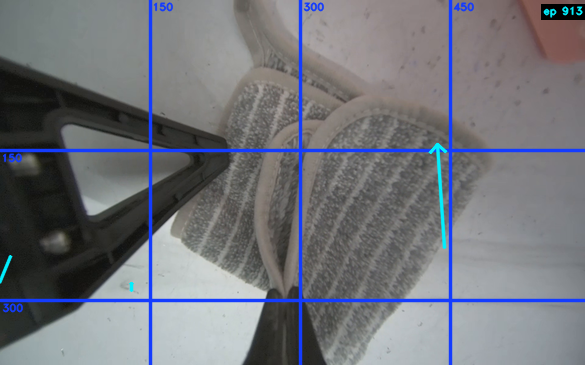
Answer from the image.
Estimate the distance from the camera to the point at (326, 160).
The point at (326, 160) sits 10.8 cm from the camera.
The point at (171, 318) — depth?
Along the camera's viewing axis, the point at (171, 318) is 13.9 cm out.
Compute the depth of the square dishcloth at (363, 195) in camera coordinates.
From where the picture was taken, the square dishcloth at (363, 195) is about 11.0 cm away.
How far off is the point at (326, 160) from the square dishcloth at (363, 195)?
The estimated distance from the point at (326, 160) to the square dishcloth at (363, 195) is 2.7 cm.
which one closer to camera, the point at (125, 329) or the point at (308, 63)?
Between the point at (308, 63) and the point at (125, 329), the nearer to the camera turns out to be the point at (308, 63).
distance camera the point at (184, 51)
The estimated depth of the point at (184, 51) from the camera is 10.4 cm.
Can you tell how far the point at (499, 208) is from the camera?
The estimated depth of the point at (499, 208) from the camera is 13.1 cm.
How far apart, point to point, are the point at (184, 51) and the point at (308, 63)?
In the real scene, the point at (184, 51) and the point at (308, 63) are separated by 6.3 cm, point to point.
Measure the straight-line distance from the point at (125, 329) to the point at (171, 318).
Straight-line distance, the point at (125, 329) to the point at (171, 318): 3.2 cm.
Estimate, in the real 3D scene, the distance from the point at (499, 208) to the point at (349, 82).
A straight line from the point at (499, 208) to the point at (349, 82) would be 12.5 cm long.
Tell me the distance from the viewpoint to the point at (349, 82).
Measured from the camera, the point at (349, 82) is 10.7 cm away.
